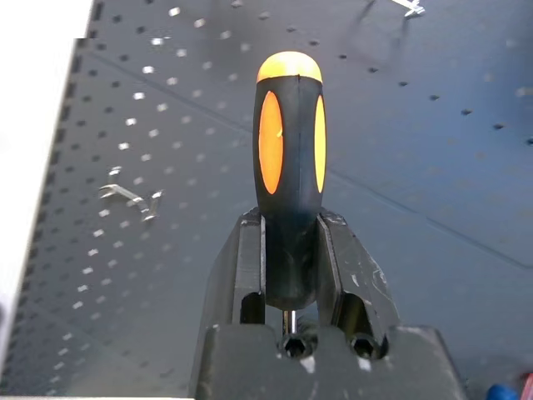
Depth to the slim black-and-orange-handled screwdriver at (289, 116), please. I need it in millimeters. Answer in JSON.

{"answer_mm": 106}

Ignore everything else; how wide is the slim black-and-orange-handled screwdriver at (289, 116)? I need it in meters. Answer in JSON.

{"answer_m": 0.024}

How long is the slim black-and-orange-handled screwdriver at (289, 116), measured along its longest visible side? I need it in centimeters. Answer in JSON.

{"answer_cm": 8.8}

